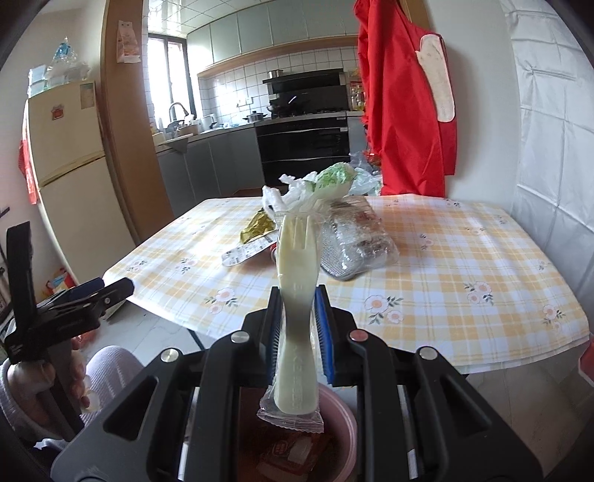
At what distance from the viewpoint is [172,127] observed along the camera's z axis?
6.282 ft

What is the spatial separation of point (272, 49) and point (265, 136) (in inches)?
41.61

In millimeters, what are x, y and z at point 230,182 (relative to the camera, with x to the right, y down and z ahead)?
(-710, -585, 2297)

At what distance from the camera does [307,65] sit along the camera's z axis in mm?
2076

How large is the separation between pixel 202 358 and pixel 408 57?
789 millimetres

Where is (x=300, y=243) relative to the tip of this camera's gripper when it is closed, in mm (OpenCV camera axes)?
(1, -33, 12)

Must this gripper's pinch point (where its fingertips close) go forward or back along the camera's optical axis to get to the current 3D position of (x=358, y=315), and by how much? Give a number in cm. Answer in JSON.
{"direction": "forward", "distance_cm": 19.7}

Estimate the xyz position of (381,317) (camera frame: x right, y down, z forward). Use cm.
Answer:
(12.6, 12.0, 31.5)

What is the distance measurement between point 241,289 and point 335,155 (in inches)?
75.24

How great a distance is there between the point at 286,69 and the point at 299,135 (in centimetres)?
101.2

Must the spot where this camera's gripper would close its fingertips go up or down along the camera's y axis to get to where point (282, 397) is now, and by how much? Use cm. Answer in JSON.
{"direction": "down", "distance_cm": 4.6}

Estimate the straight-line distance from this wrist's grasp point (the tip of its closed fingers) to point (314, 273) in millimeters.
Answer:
18

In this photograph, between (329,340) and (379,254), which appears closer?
(329,340)

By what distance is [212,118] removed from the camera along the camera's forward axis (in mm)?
2433

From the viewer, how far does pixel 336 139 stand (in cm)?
196.6

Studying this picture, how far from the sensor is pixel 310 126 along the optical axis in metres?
1.960

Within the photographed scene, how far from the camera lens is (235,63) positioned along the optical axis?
207.4 cm

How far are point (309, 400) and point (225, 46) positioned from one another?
2.985 metres

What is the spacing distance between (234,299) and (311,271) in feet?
0.993

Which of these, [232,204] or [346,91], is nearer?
[232,204]

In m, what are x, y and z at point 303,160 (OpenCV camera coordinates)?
(0.057, -0.755, 2.159)

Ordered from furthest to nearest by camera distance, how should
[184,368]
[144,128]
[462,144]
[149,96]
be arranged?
[149,96]
[144,128]
[462,144]
[184,368]

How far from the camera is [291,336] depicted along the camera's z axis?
0.112 meters

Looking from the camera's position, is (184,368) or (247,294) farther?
(247,294)

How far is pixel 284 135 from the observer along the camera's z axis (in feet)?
6.802

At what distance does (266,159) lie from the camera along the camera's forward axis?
224.9cm

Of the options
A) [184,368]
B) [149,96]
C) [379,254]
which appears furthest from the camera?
[149,96]
